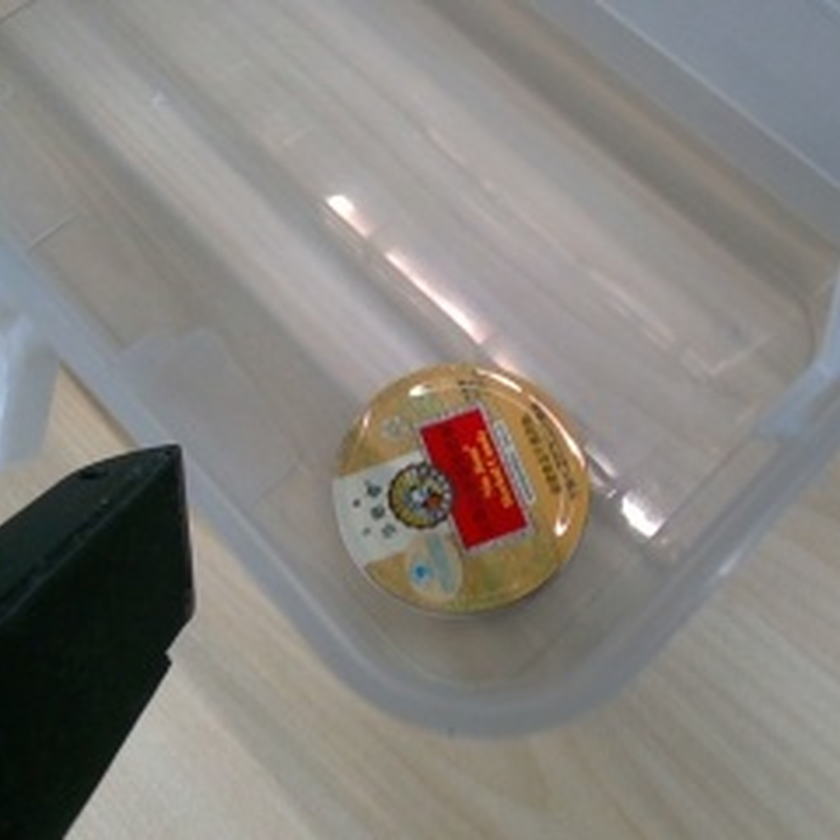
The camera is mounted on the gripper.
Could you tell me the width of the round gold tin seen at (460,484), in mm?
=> 68 mm
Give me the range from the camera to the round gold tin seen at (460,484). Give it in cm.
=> 20.5 cm
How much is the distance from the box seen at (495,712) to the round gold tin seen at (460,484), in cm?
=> 6.6 cm
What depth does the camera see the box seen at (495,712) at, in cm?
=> 21.4 cm
